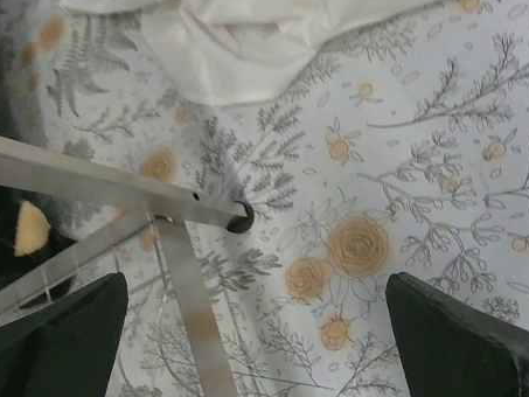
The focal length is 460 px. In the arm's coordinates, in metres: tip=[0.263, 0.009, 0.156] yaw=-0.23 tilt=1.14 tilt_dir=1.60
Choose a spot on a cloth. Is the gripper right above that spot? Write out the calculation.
Cloth: pixel (238, 14)
Going straight down, the gripper lands at: (383, 297)
Gap right in the picture ≈ -0.080 m
Gap up in the picture ≈ 0.198 m
Picture right, in the arm's axes = (cos(yaw), sin(yaw)) = (cos(-0.23), sin(-0.23)) = (0.974, -0.228)
Picture up, in the arm's axes = (-sin(yaw), cos(yaw)) = (0.228, 0.974)
Move = gap right × picture right + gap up × picture up = -0.080 × (0.974, -0.228) + 0.198 × (0.228, 0.974) = (-0.033, 0.211) m
New position = tip + move = (0.263, 0.009) + (-0.033, 0.211) = (0.230, 0.220) m
Length of the move = √((-0.033)² + 0.211²) = 0.214 m
Lined up (within 0.02 m)? 0.214 ≥ 0.02, so no
